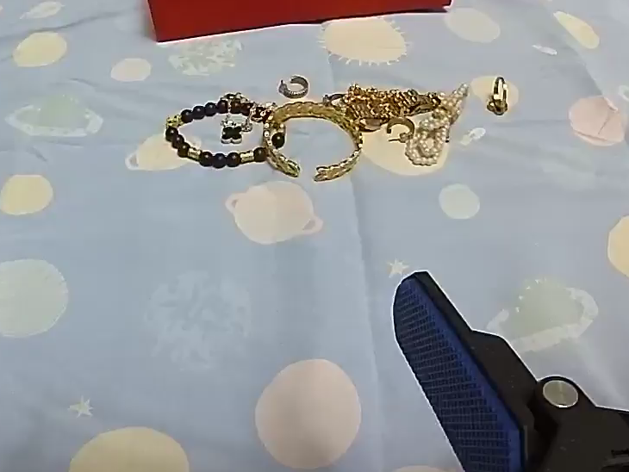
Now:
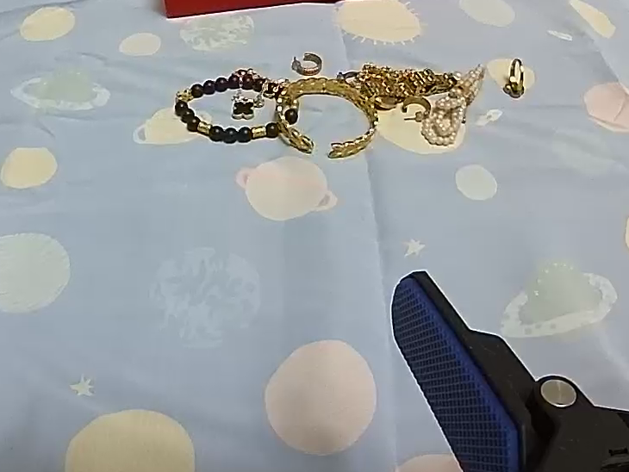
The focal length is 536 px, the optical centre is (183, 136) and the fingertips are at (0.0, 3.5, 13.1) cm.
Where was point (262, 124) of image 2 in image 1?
[250, 148]
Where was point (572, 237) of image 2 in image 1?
[555, 251]
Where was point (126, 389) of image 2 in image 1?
[123, 409]
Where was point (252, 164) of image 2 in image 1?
[240, 189]
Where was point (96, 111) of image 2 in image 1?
[89, 137]
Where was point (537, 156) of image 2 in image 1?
[520, 172]
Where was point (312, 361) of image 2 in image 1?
[299, 379]
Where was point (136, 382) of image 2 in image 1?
[133, 403]
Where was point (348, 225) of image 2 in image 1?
[334, 247]
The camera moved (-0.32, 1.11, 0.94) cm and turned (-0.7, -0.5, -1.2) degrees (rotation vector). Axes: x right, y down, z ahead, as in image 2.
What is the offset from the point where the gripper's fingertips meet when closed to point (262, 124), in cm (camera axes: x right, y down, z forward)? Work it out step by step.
Match in image 1: (250, 148)
Lens distortion: small
With the camera's turn undone = (250, 148) rotated by (0.7, 0.5, 1.2) degrees = (255, 143)
Parallax in y = 143 - 124 = 19 px
Pixels from centre = 143 - 136 = 7 px
Depth = (focal length * move down - pixels from centre * move ahead) / parallax = (536 * 1.11 - 7 * 0.94) / 19 = (594.96 - 6.58) / 19 = 588.38 / 19 = 31.0 cm
Right of the camera = (x - centre x) * depth / focal length = (262 - 183) * 31.0 / 536 = 4.6 cm
Down from the camera = (y - centre y) * depth / focal length = (124 - 136) * 31.0 / 536 = -0.7 cm
From the fingertips = (right, down, depth) - fingertips = (4.6, -0.7, 31.0) - (0.0, 3.5, 13.1) = (4.6, -4.2, 17.9) cm
If I closed now, would that point be between the fingertips? no
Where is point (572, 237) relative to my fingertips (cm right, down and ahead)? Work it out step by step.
Match in image 1: (555, 251)
Lens distortion: too large to triangulate
Estimated depth: about 21.9 cm
Right of the camera: about 20.1 cm
Down from the camera: about 5.2 cm
From the fingertips = (right, down, depth) - fingertips = (20.1, 5.2, 21.9) - (0.0, 3.5, 13.1) = (20.1, 1.7, 8.8) cm
If I closed now, would that point be between the fingertips? no
